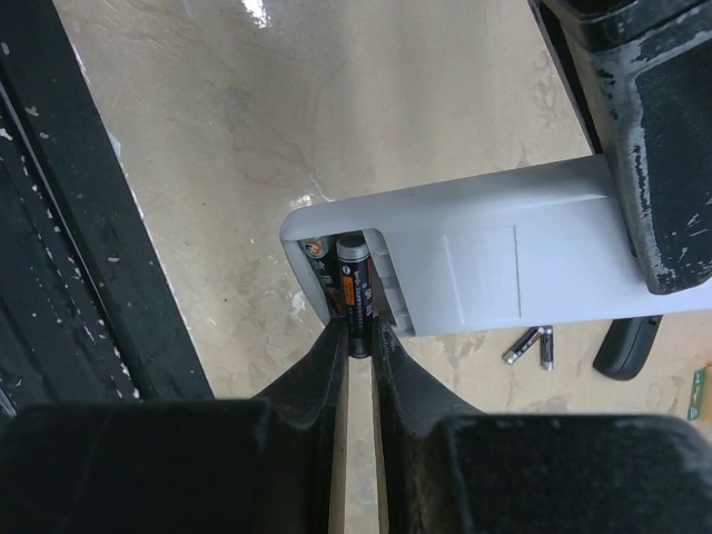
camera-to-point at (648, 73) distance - 61 mm
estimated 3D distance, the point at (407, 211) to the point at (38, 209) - 218 mm
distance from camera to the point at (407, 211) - 113 mm
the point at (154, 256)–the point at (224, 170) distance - 67 mm
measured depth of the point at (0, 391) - 243 mm
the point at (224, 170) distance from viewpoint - 259 mm
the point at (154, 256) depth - 263 mm
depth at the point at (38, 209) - 229 mm
